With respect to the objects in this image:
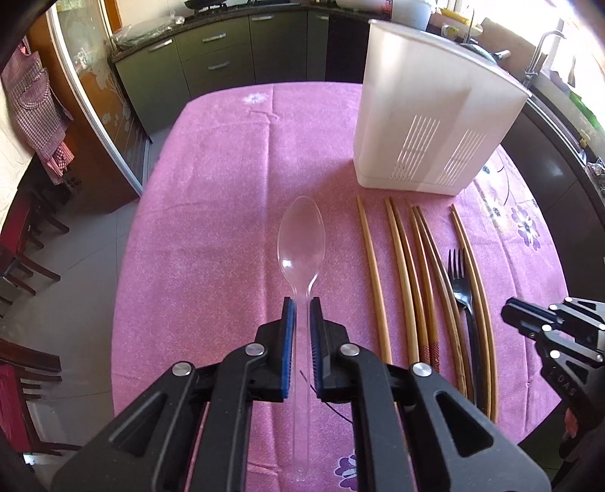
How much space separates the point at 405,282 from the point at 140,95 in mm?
1725

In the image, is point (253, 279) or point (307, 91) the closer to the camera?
point (253, 279)

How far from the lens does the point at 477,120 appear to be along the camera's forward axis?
126mm

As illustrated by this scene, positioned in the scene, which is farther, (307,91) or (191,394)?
(307,91)

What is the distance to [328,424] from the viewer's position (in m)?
0.13

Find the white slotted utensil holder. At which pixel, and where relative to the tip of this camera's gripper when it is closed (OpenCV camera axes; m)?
(435, 113), offset (0.101, -0.136, 0.001)

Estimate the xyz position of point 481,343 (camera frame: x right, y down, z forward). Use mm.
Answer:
(166, 88, 151)

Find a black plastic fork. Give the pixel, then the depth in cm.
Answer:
(459, 281), 17.8 cm

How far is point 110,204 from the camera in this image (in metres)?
1.05

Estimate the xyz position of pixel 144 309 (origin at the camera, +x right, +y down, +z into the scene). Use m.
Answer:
(-0.140, 0.055, 0.170)

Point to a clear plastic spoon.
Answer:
(301, 242)

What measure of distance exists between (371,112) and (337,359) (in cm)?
16.7

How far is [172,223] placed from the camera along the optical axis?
20.9cm

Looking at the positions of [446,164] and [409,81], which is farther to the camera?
[446,164]

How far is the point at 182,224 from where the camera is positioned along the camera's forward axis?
208mm

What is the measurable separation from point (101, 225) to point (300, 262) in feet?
5.12

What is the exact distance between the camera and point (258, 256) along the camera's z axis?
7.60 inches

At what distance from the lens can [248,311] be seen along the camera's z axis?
0.17 metres

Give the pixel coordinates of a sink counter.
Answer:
[559,98]

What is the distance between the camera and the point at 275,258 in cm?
19.3

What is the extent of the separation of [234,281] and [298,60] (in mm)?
1778

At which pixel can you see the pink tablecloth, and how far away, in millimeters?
[211, 227], 207 millimeters
